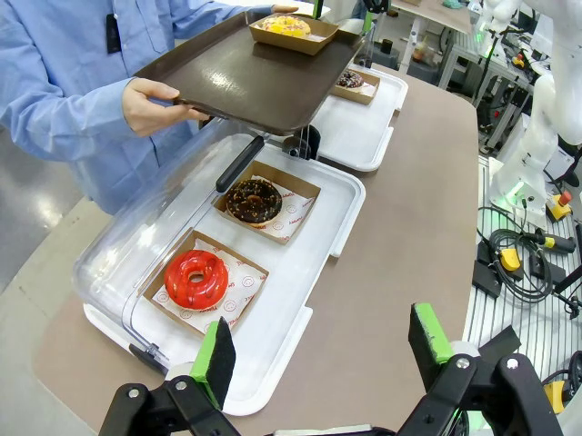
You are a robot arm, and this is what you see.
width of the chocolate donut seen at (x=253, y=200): 9 cm.
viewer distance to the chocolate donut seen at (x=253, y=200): 54 cm.
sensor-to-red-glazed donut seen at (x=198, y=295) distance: 42 cm.
